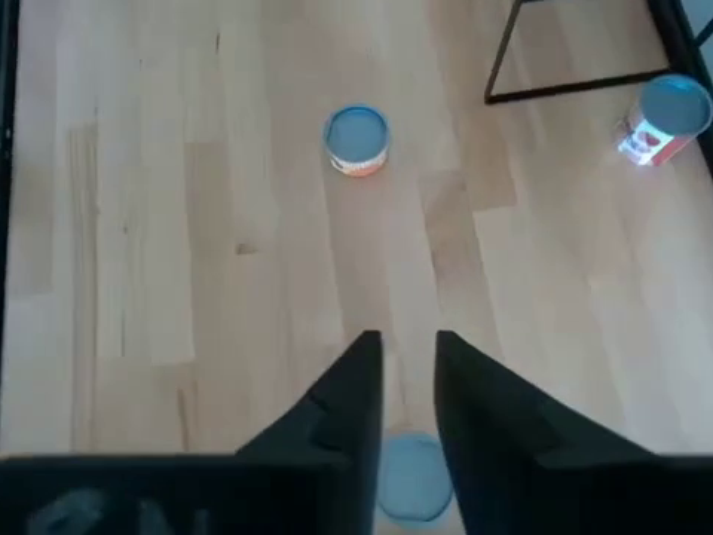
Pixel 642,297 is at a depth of 17 inches.
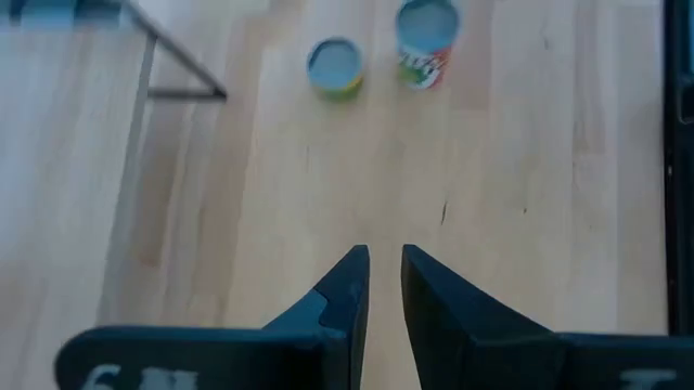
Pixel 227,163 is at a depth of 17 inches.
